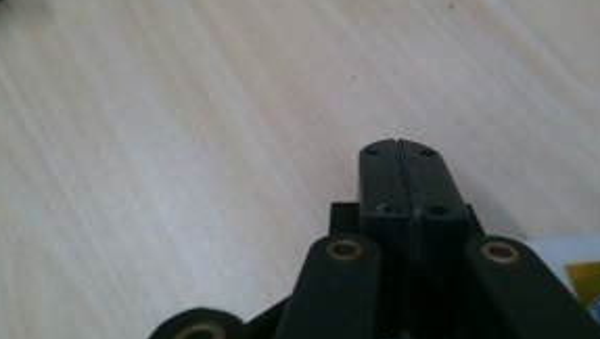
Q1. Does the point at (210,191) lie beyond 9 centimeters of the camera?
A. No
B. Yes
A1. B.

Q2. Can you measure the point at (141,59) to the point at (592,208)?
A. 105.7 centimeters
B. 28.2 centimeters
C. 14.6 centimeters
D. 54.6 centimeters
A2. C.

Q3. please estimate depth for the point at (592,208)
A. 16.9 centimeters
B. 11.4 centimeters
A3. B.

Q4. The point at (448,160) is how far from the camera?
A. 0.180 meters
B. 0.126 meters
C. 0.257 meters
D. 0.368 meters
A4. B.

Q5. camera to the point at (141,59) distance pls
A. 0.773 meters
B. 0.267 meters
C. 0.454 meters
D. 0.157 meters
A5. D.

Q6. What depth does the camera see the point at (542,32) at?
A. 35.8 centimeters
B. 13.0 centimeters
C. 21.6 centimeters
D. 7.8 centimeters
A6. B.

